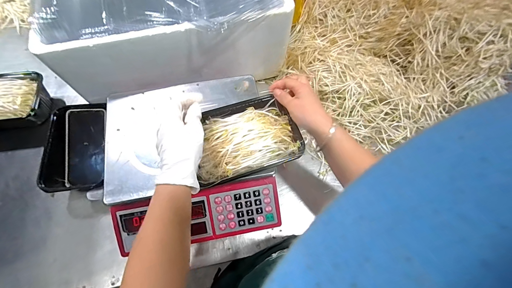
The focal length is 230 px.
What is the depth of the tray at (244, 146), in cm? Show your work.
Endpoints: (197, 175), (305, 145)
True size: about 17.9 cm
Size in the image = sqrt((305 - 197)^2 + (175 - 145)^2) = 112 px
Distance = focal length * true size / size in the image = 230 * 17.9 / 112 = 36.8 cm
